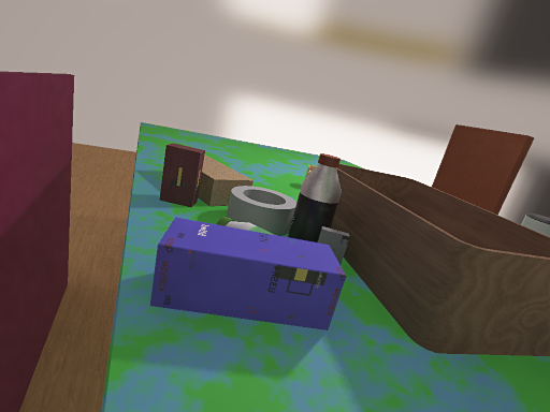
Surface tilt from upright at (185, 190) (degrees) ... 0 deg
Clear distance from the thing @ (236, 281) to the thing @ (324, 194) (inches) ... 3.4 in
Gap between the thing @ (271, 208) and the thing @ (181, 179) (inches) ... 2.4 in
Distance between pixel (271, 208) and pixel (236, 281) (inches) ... 8.4 in
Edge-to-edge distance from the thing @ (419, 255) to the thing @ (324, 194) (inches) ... 1.4 in
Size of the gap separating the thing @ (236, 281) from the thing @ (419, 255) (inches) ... 3.4 in
